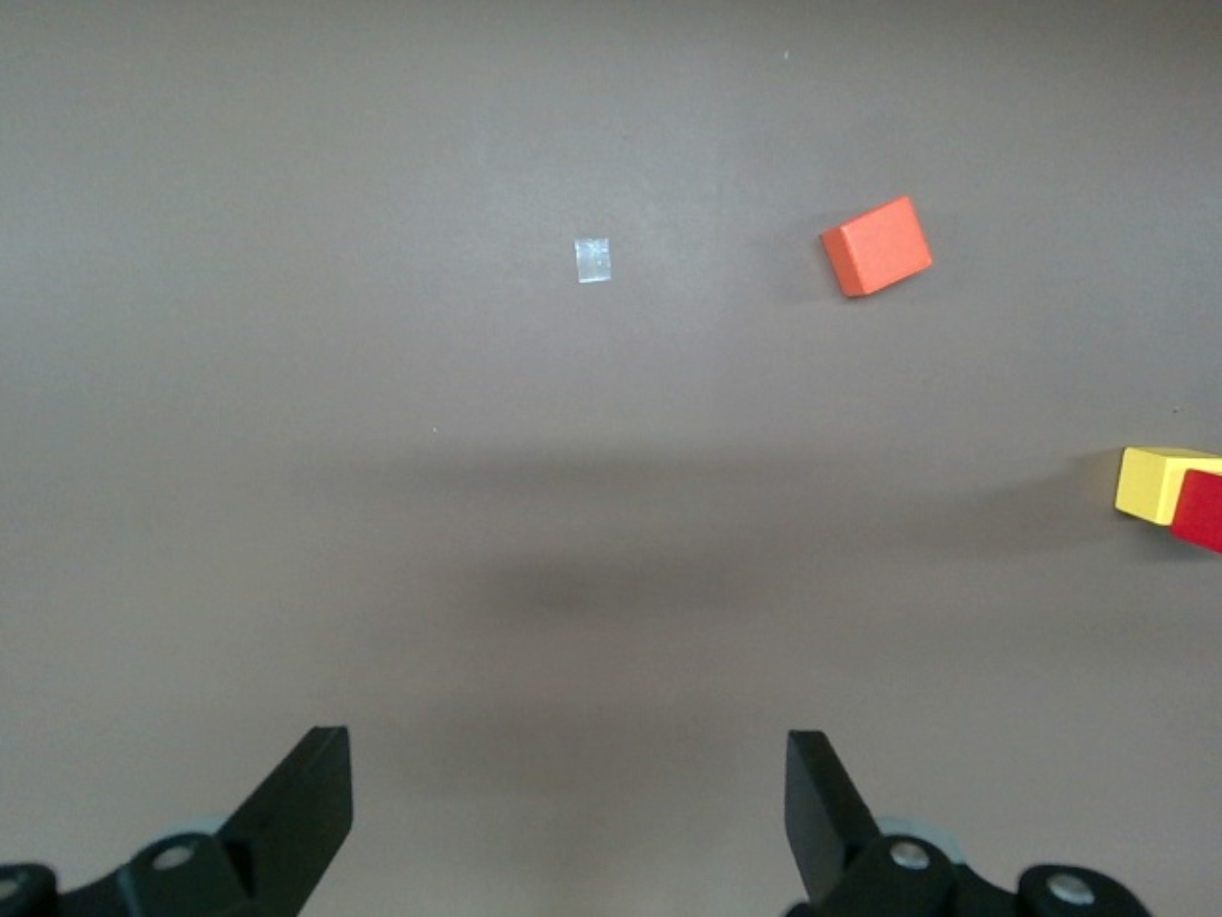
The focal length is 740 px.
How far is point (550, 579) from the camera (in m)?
0.58
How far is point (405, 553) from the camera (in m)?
0.58
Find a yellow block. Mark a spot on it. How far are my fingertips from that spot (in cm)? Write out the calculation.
Where the fingertips would meet: at (570, 746), depth ≈ 16.4 cm
Yellow block: at (1152, 472), depth ≈ 53.6 cm
Forward = object depth - fingertip depth = 53.6 - 16.4 = 37.2 cm
Right of the fingertips ≈ 40.2 cm
Down from the fingertips ≈ -5.8 cm
Total distance = sqrt(forward^2 + right^2 + down^2) = sqrt(37.2^2 + 40.2^2 + (-5.8)^2) = 55.1 cm
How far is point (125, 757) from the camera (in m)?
0.61
